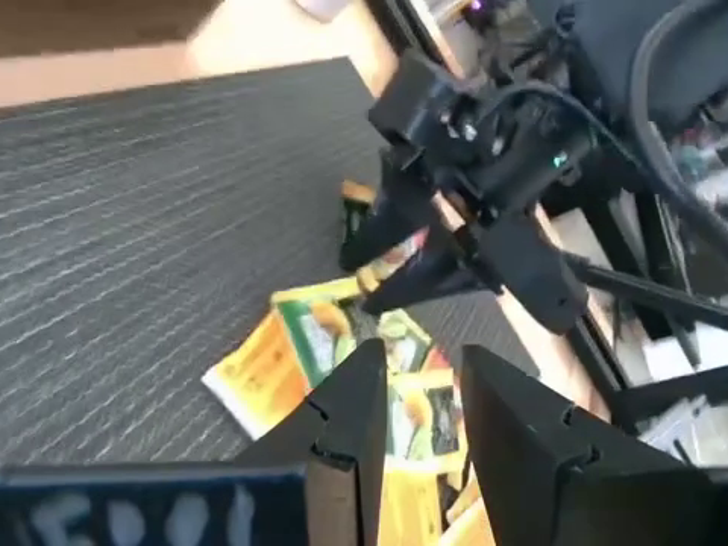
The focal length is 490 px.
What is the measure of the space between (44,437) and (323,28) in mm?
379

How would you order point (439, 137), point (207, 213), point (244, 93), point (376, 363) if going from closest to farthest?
point (376, 363) < point (439, 137) < point (207, 213) < point (244, 93)

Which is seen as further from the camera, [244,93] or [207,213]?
[244,93]

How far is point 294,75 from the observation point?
1.195ft

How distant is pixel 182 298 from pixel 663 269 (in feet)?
2.715

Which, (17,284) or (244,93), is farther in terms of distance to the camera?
(244,93)

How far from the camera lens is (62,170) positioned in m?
0.211

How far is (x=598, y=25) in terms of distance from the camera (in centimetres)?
19.7

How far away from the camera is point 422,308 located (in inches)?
14.53

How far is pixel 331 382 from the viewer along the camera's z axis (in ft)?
0.272

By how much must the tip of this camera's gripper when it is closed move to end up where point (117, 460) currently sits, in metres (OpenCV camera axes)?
(-0.106, 0.049, 0.074)

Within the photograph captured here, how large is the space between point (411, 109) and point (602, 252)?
0.770m

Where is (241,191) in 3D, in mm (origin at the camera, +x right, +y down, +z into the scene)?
(-68, -46, 280)

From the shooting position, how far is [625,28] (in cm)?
18.9

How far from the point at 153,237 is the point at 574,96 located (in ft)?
0.710

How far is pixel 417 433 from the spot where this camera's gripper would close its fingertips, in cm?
20.7

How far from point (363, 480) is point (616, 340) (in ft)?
2.305

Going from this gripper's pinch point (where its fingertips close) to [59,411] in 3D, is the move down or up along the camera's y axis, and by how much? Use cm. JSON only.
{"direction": "down", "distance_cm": 2.9}

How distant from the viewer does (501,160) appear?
255 mm

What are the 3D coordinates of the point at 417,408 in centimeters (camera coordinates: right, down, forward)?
(3.4, 8.6, 30.8)

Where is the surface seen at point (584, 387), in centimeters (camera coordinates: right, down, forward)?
(26.2, 13.6, 56.8)

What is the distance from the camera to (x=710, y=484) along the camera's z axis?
3.6 centimetres

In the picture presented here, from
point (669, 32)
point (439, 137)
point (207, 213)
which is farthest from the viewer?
point (207, 213)

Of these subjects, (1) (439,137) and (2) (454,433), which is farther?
(2) (454,433)

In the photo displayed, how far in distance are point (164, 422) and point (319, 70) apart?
0.295 metres

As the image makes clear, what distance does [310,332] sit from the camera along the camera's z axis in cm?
27.0

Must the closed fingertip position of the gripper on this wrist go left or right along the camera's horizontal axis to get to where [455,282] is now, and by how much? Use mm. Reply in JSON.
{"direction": "right", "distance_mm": 37}
